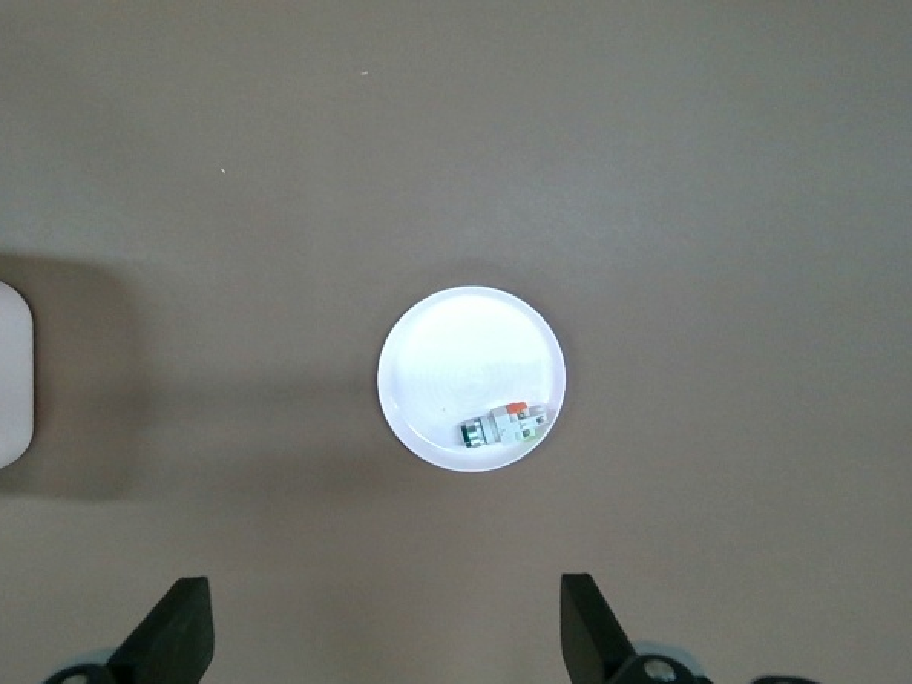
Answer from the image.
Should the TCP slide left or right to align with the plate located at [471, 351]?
Right
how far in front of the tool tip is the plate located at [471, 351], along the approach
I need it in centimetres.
43.6 centimetres
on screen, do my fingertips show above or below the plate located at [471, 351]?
Below
